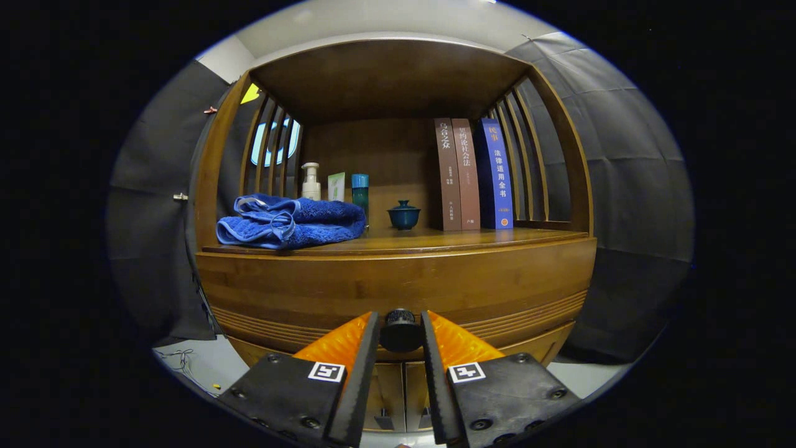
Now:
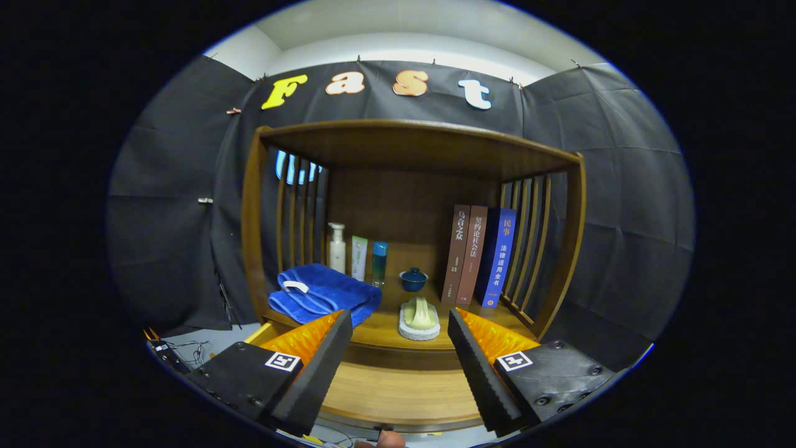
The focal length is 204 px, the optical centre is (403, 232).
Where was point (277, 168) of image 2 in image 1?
[253, 155]
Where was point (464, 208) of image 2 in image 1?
[444, 120]
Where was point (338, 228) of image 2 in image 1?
[311, 166]
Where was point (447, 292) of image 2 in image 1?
[448, 213]
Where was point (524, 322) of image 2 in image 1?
[557, 227]
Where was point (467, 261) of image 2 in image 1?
[462, 171]
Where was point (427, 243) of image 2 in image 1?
[414, 182]
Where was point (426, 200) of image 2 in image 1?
[405, 140]
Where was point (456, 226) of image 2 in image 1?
[440, 136]
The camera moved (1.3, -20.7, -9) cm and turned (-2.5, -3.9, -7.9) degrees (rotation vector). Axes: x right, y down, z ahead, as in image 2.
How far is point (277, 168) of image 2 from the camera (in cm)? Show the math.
Match in image 1: (253, 155)
Lens distortion: too large to triangulate
Depth ≈ 89.9 cm
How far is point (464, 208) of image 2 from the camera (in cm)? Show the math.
Match in image 1: (444, 120)
Lens distortion: too large to triangulate
Depth ≈ 43.4 cm
